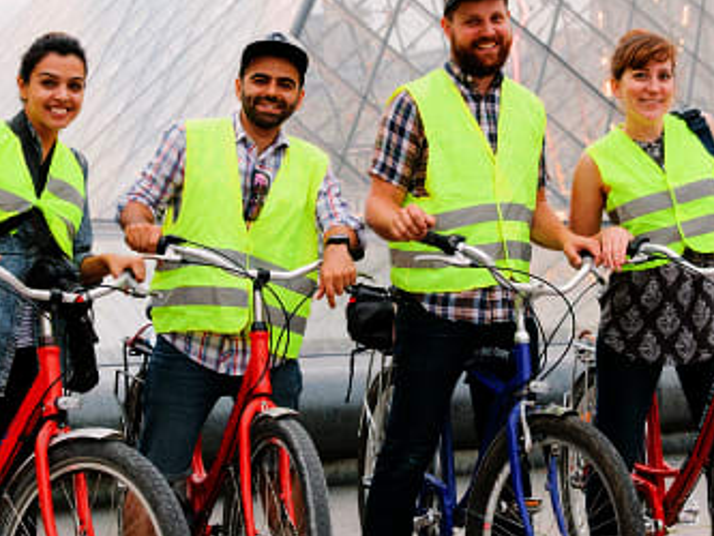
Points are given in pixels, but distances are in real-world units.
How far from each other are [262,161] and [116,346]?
3780 mm

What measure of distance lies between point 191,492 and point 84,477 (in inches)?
23.0

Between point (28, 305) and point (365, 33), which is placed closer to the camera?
point (28, 305)

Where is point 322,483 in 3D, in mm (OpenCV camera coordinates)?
(-71, 457, 3233)

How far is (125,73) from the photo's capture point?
2230 centimetres

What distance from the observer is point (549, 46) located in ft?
58.0

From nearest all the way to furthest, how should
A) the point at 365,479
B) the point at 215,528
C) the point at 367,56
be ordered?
the point at 215,528 → the point at 365,479 → the point at 367,56

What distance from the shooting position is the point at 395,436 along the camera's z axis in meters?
3.79

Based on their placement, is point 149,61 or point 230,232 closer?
point 230,232

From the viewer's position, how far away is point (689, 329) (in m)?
3.80

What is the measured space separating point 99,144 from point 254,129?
56.7 ft

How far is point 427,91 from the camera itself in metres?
3.75

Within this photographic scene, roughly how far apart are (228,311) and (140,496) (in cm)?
74

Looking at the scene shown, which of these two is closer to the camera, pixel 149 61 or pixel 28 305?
pixel 28 305

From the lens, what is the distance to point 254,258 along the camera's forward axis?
3.69m

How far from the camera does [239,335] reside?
366cm

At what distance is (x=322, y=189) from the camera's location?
378 cm

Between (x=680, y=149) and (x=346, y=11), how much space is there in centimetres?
1340

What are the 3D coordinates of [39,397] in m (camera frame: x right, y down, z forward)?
(-0.66, 0.27, 3.21)

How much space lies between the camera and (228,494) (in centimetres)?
359

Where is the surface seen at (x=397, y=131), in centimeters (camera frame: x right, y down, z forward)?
(10, -34, 377)

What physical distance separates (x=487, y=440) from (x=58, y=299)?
123 cm

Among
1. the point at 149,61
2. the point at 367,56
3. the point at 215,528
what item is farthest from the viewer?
the point at 149,61
